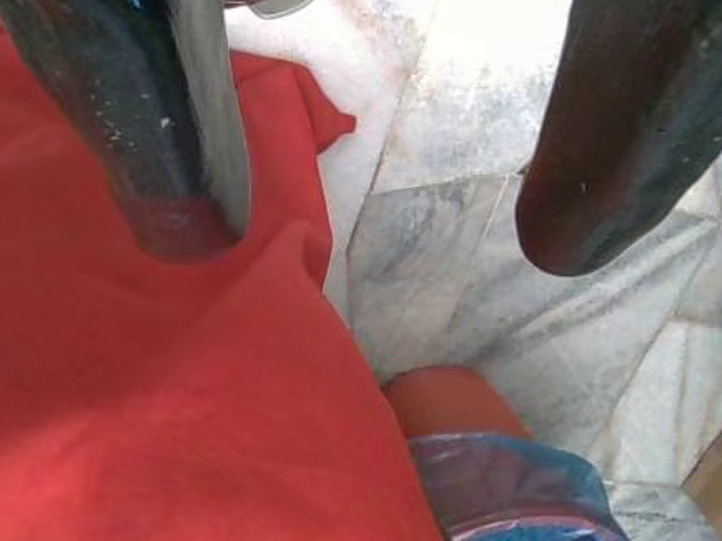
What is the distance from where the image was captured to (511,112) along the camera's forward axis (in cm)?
65.9

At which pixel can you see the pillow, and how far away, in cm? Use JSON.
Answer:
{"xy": [45, 433], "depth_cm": 21.2}

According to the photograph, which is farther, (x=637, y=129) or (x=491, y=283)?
(x=491, y=283)

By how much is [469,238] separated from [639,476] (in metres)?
0.517

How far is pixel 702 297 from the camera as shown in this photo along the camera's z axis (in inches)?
32.78

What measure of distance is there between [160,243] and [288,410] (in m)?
0.187

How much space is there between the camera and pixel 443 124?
0.652m

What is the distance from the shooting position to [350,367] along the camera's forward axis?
321mm

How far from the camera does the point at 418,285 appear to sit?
746 millimetres

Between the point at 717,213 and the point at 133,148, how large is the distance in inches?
32.85

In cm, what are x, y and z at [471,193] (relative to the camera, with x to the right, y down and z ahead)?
(11.7, -8.1, 69.9)

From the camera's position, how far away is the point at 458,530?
0.570 meters

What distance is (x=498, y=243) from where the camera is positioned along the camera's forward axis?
0.738 metres

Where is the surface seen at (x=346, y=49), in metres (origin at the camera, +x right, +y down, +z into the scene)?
(-0.013, -0.204, 0.598)

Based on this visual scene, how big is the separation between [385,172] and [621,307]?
0.361 m

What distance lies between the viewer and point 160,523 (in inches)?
8.11

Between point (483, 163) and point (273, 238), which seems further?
point (483, 163)

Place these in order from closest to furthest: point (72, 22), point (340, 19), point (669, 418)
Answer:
point (72, 22) → point (340, 19) → point (669, 418)
